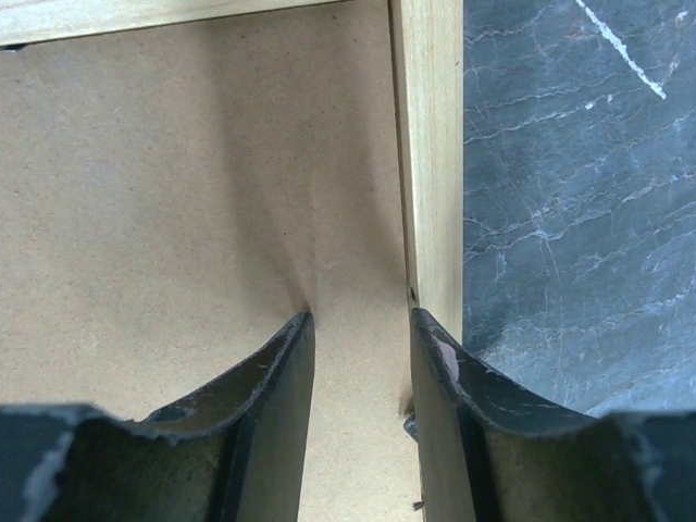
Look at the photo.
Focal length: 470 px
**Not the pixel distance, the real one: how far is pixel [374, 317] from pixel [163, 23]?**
10.2 cm

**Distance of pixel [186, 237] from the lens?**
13.2 cm

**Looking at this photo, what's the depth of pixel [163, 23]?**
10.7 cm

